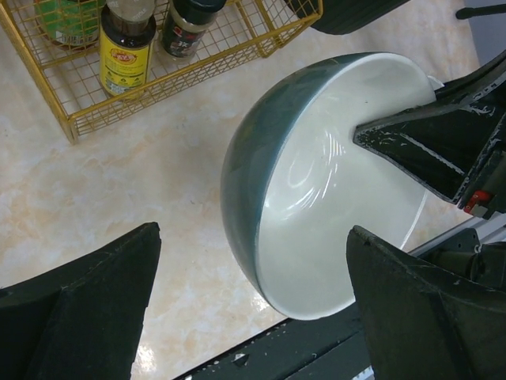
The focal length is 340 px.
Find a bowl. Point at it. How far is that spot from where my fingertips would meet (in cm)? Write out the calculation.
Where the fingertips would meet: pixel (249, 234), depth ≈ 14.9 cm
Bowl: pixel (307, 186), depth ≈ 24.8 cm
Forward = object depth − fingertip depth = 24.8 − 14.9 = 9.9 cm
Right of the fingertips ≈ 4.2 cm
Down from the fingertips ≈ -2.2 cm
Distance = √(forward² + right² + down²) = √(9.9² + 4.2² + (-2.2)²) = 11.0 cm
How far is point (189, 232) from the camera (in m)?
0.388
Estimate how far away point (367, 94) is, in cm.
21.4
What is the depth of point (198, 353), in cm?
38.5
